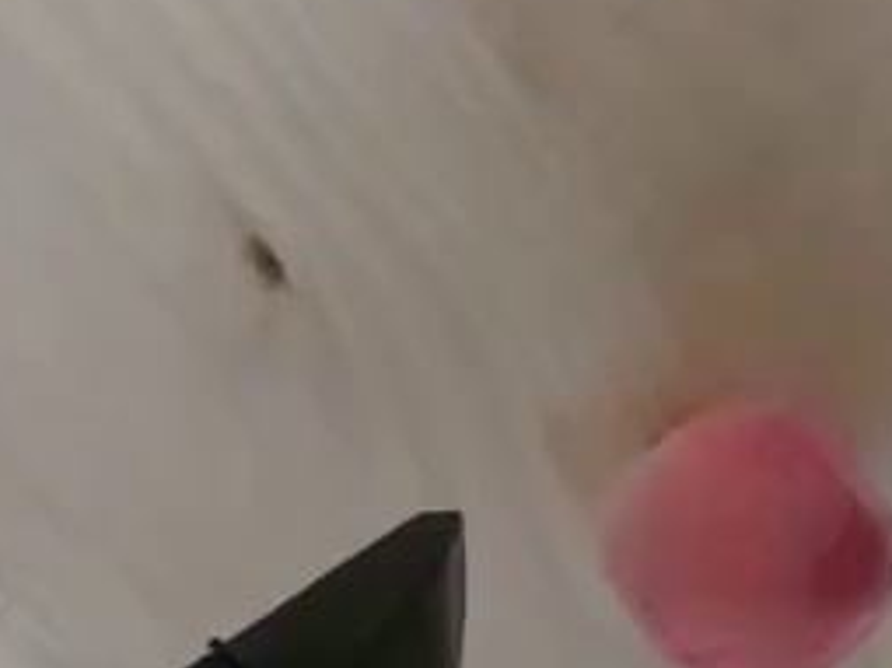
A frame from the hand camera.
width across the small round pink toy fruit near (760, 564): 3 cm
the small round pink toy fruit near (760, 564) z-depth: 12 cm
